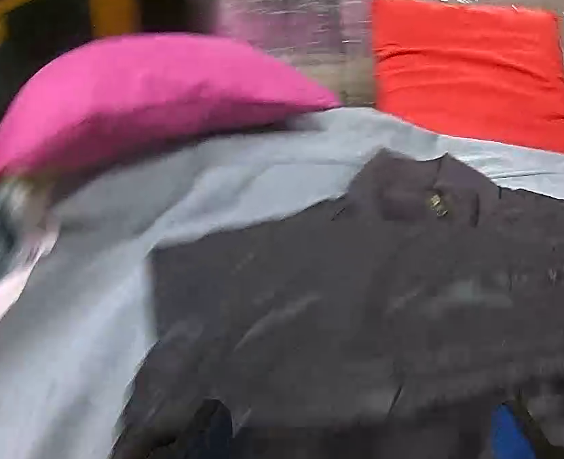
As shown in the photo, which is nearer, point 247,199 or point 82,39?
point 247,199

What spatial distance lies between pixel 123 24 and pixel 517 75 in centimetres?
77.4

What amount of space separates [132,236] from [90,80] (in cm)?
19.2

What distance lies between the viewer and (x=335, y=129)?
519 mm

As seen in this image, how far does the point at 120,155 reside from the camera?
49.9cm

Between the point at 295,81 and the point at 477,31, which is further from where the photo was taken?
the point at 477,31

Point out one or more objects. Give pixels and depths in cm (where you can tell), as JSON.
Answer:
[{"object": "red pillow", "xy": [470, 67], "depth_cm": 70.3}, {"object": "collar", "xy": [422, 189], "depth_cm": 39.1}, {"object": "pink pillow", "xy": [144, 101], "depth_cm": 43.4}, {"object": "grey blanket", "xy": [42, 373], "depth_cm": 27.3}, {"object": "dark quilted jacket", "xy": [429, 305]}]

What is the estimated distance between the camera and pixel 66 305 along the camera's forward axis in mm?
344

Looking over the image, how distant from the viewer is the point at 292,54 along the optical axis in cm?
86.3

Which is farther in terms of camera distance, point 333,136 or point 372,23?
point 372,23

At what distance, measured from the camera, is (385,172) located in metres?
0.431

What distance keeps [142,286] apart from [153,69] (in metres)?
0.245

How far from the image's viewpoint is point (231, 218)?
18.87 inches

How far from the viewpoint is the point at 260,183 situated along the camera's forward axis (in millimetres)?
494

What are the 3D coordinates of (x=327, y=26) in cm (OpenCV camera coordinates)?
(7.8, -43.8, 81.8)

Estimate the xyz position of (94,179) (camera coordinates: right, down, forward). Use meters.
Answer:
(-0.238, -0.069, 0.490)

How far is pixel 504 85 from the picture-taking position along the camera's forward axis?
0.683 meters

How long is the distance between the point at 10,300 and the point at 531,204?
0.556m
